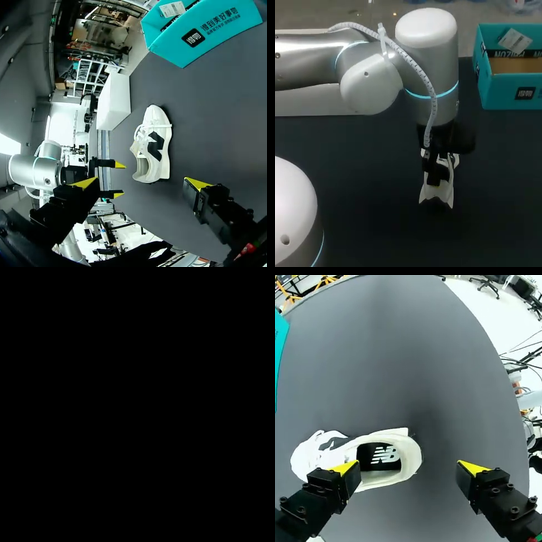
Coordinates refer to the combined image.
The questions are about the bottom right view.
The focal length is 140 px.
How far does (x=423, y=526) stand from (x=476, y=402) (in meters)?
0.325

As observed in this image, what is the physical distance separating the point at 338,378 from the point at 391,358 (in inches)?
5.28

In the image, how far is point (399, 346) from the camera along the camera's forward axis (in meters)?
0.302

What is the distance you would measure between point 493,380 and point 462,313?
246mm

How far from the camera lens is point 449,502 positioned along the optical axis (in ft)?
0.792

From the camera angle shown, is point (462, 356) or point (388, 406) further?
point (462, 356)

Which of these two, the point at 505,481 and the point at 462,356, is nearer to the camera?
the point at 505,481

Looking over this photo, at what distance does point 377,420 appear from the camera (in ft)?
0.885

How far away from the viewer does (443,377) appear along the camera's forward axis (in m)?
0.291

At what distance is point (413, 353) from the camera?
0.299 metres

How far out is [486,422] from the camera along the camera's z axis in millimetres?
276

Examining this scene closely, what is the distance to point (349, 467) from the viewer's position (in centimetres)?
8.8

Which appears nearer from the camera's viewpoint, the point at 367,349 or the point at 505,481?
the point at 505,481

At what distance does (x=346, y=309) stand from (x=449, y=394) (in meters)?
0.428

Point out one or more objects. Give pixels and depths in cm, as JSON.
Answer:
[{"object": "dark insole", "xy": [379, 458], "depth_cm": 22.3}]

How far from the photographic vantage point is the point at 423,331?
1.026ft

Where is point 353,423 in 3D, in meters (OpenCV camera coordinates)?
(-0.117, 0.032, 0.267)

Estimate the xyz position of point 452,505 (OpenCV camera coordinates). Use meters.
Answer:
(0.102, 0.223, 0.240)
